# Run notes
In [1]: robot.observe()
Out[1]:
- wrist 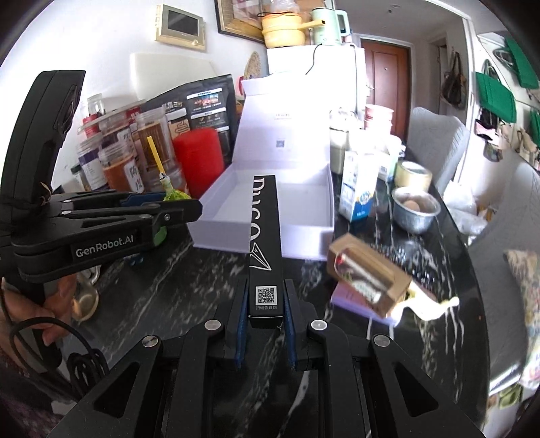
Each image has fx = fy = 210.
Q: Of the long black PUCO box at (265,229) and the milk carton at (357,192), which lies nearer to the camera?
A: long black PUCO box
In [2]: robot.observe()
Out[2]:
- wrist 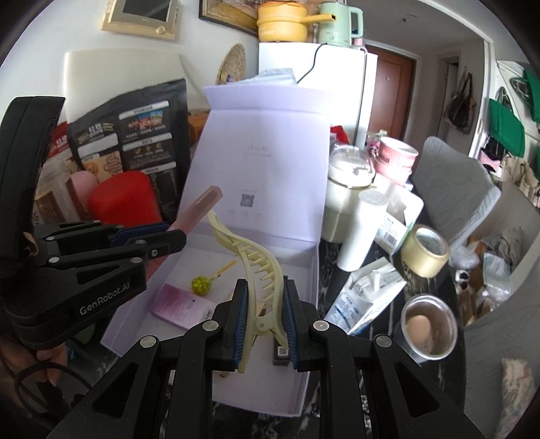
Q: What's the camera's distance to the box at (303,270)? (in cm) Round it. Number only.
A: 31
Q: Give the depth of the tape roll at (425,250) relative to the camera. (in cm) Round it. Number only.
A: 29
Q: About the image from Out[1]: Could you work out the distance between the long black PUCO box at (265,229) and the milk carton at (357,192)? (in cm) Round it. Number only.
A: 24
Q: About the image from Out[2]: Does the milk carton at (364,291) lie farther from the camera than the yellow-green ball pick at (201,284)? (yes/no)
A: no
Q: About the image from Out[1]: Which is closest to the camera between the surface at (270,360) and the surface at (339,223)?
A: surface at (270,360)
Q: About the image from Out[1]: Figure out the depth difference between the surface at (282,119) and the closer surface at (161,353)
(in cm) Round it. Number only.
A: 39
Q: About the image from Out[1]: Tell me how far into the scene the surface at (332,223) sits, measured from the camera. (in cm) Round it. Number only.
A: 26
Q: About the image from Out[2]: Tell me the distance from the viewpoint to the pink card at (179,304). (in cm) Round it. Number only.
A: 25
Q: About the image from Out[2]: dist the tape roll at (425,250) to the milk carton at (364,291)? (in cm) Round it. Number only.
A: 24
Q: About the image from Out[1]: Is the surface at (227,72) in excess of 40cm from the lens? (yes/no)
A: yes
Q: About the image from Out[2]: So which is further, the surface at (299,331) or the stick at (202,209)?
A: stick at (202,209)
